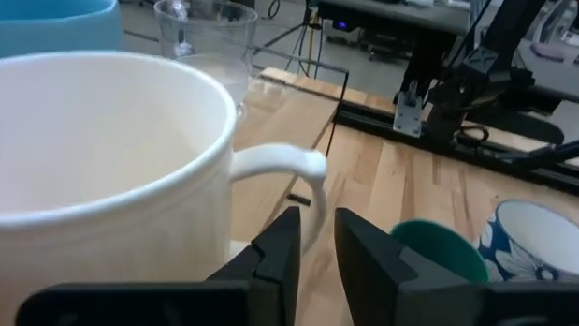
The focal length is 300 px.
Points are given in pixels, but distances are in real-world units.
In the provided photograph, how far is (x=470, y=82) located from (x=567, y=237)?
0.275 metres

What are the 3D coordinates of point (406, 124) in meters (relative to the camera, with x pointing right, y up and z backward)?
(0.230, 0.076, -0.595)

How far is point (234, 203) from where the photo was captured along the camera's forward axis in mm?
198

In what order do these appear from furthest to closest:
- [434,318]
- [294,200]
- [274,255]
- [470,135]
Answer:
[470,135], [294,200], [274,255], [434,318]

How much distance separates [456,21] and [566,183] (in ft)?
1.777

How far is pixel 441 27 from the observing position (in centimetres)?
80.1

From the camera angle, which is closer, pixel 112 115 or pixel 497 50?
pixel 112 115

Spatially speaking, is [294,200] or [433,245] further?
[294,200]

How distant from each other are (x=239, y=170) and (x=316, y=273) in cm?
26.2

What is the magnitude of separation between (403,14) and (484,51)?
447 millimetres

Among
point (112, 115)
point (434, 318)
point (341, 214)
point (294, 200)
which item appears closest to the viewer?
point (434, 318)

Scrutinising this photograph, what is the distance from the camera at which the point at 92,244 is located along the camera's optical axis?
0.226 ft

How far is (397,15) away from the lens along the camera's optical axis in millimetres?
839

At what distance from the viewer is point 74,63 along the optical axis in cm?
11.8

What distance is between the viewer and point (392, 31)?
34.17 inches

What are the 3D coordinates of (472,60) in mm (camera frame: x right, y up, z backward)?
(283, 158, -464)

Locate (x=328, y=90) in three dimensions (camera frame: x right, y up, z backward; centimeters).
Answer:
(9.3, 17.3, -72.5)

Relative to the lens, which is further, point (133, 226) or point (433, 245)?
point (433, 245)

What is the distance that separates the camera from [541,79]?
757 millimetres

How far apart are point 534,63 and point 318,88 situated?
656 millimetres

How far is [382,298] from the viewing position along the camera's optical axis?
6.3 centimetres

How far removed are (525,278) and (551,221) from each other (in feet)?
0.238

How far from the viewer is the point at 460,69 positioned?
1.563ft
